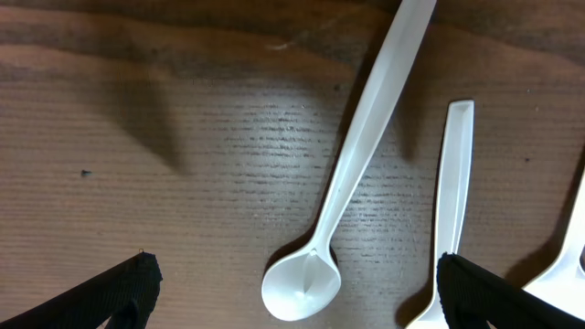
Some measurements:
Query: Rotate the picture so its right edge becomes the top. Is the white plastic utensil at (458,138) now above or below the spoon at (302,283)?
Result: Above
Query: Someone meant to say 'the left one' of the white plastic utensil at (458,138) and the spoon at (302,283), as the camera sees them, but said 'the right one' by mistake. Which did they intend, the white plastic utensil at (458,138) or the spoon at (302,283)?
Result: The spoon
